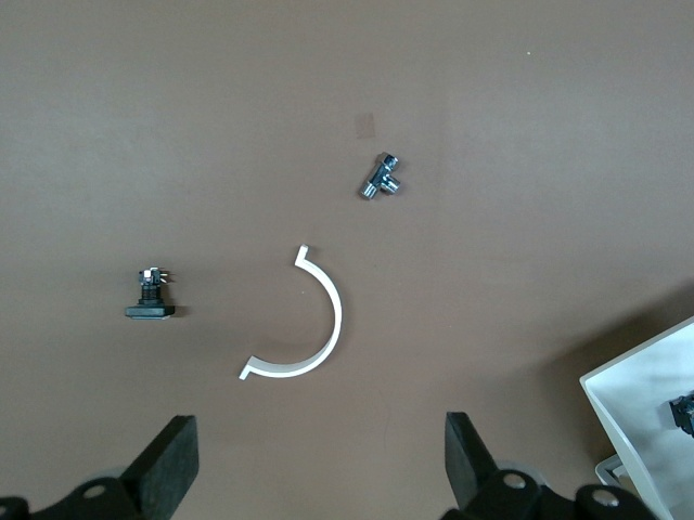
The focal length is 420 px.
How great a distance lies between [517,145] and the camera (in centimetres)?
52.0

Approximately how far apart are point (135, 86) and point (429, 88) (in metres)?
0.360

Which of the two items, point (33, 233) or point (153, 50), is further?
point (33, 233)

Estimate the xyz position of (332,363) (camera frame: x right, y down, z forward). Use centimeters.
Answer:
(-2.4, 13.3, 56.5)

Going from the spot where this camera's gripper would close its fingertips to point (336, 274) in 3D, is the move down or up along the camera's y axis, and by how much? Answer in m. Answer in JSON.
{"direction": "up", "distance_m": 0.049}

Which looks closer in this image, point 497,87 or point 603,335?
point 497,87

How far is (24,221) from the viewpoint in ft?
1.761

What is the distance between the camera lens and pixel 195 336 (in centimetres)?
56.0

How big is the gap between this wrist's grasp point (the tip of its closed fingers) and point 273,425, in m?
0.455

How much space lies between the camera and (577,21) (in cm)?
49.6

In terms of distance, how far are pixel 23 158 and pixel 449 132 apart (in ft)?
1.755

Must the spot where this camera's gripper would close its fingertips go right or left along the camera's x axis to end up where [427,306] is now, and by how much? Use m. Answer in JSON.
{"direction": "right", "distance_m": 0.112}

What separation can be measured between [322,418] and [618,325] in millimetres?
417

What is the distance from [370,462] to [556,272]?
0.362 metres

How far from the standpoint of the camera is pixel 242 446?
58.5cm

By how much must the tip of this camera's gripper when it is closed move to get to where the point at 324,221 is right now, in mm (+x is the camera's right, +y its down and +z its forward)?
(-22, -117, 371)

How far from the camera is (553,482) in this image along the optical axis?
591mm

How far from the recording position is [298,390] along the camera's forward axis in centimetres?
57.1

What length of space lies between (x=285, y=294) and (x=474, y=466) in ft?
1.483

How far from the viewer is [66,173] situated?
52.7 centimetres

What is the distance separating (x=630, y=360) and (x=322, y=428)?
401 millimetres

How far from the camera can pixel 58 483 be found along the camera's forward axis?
1.951ft

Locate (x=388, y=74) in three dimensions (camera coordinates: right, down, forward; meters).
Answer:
(0.046, -0.231, 0.507)

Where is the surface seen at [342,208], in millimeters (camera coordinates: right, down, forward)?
(-10, -71, 533)
